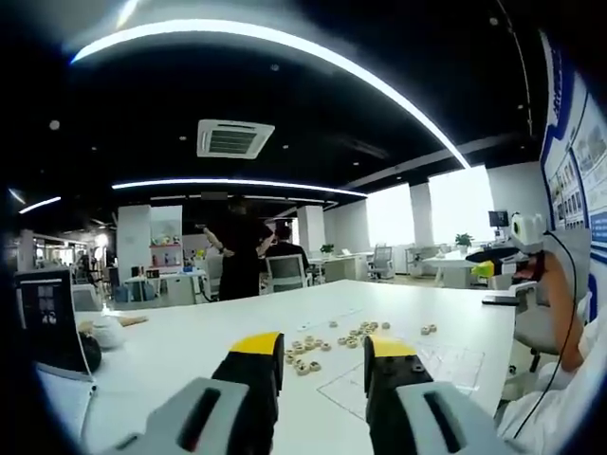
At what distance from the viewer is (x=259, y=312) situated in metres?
0.818

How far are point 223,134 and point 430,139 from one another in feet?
10.928

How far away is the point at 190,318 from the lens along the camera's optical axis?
0.705 m

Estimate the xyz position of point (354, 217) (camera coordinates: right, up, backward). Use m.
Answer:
(1.222, 0.942, -6.538)

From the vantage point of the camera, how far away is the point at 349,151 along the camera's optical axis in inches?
133.40

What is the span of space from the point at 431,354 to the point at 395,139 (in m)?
3.492

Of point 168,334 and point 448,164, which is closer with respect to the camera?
point 168,334

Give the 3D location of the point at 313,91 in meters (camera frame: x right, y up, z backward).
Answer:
(-0.043, 1.688, -1.713)

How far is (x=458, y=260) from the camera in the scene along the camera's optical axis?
1.906 metres

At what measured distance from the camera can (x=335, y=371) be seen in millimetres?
366

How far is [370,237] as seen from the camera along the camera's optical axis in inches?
241.27

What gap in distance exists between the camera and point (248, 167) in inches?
139.02

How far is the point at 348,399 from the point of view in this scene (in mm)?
268

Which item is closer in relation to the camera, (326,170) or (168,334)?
(168,334)

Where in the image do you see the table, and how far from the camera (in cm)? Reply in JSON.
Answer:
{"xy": [191, 342], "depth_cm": 47.7}

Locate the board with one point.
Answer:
(427, 365)

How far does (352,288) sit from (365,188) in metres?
5.132

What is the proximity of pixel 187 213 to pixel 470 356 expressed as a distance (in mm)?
6001

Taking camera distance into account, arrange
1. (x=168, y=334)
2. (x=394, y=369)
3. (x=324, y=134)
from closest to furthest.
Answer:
(x=394, y=369), (x=168, y=334), (x=324, y=134)
